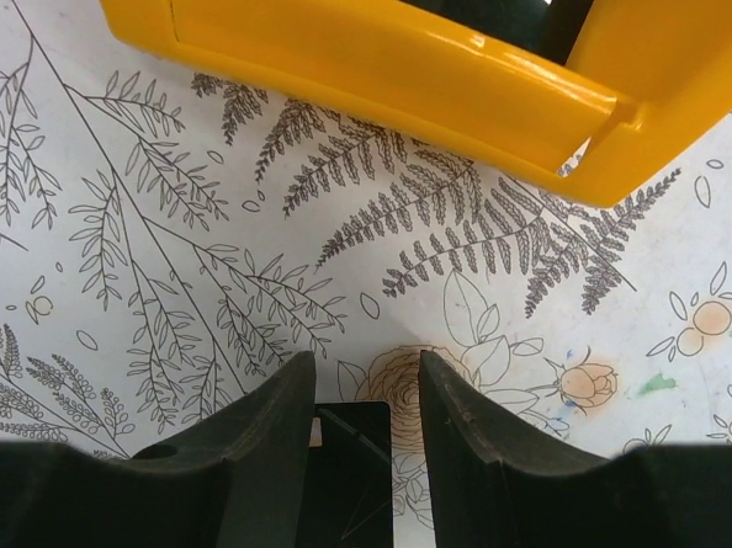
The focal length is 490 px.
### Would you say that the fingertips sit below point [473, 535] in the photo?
no

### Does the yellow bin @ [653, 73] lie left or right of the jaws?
right

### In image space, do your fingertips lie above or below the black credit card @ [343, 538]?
above

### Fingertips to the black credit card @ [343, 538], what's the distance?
around 6.9 cm

